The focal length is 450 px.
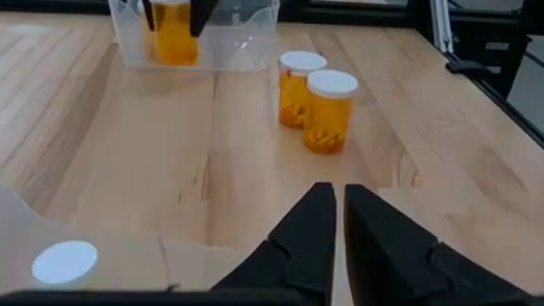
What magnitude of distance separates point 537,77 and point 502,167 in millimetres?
2383

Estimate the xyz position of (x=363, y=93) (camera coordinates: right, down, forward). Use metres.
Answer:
(0.111, -0.071, 0.534)

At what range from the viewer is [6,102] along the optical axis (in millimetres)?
469

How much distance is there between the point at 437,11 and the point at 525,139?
0.969 feet

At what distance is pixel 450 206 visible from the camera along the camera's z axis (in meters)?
0.37

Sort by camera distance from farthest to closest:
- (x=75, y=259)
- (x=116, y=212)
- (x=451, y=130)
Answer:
(x=451, y=130)
(x=116, y=212)
(x=75, y=259)

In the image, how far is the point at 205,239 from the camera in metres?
0.32

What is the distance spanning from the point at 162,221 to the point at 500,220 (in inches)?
10.40

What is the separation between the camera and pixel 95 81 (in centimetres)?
51.7

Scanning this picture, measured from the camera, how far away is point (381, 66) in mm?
609

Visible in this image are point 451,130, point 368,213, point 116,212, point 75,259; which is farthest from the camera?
point 451,130

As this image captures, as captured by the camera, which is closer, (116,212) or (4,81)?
(116,212)

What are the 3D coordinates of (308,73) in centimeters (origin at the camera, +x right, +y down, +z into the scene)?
(3.4, -7.5, 41.7)

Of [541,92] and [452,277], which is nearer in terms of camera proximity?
[452,277]

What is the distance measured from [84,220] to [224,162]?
0.399ft

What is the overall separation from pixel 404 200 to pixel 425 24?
0.46m

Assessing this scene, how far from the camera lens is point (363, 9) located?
75.4 cm

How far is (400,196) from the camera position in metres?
0.37

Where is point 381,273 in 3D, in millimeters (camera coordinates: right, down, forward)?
(18, 20, 74)

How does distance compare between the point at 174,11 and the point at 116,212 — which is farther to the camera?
the point at 174,11

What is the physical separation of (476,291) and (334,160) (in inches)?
14.01

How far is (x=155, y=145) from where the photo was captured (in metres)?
0.42

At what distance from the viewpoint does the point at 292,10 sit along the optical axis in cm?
73.3
